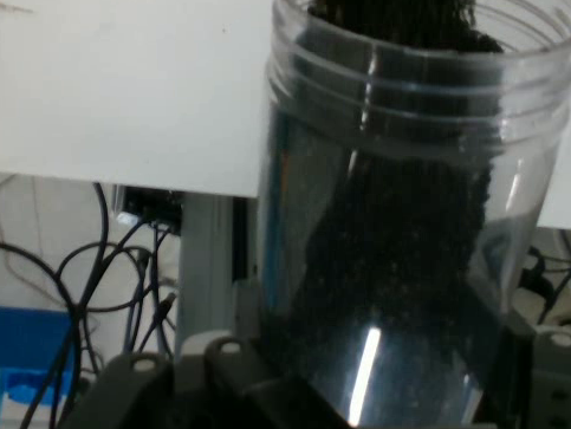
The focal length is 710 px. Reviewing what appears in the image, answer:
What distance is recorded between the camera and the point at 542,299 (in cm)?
71.1

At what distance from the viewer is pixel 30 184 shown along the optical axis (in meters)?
1.261

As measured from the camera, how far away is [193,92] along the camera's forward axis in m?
0.377

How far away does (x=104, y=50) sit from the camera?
1.152ft

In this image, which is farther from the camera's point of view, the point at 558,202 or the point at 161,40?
the point at 558,202

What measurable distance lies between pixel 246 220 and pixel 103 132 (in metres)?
0.308

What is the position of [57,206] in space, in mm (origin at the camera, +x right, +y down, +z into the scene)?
(-419, -15, 1308)

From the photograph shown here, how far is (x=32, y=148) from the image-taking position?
40.6 cm

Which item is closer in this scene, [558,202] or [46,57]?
[46,57]

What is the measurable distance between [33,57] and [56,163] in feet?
0.264

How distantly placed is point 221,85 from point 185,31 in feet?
0.128

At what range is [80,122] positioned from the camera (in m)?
0.390

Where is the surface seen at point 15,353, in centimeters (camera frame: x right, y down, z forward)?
(-60.4, 31.3, 160.4)

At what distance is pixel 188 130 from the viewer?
40.0 centimetres

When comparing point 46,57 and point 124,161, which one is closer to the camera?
point 46,57

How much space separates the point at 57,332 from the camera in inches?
65.42

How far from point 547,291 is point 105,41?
1.696 feet

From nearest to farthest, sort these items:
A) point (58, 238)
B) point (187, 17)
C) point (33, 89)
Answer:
point (187, 17) < point (33, 89) < point (58, 238)

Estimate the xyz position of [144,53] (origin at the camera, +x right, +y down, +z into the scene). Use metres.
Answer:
(-0.070, -0.080, 0.354)

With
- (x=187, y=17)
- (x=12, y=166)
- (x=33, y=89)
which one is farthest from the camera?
(x=12, y=166)

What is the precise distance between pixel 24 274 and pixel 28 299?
0.102 meters

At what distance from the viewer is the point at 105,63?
0.358 m
